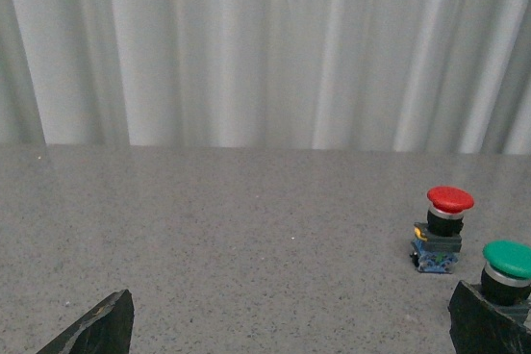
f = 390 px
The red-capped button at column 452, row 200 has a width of 4cm.
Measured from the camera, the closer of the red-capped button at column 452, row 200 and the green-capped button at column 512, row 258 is the green-capped button.
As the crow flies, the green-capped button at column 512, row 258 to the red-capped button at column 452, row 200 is 8cm.
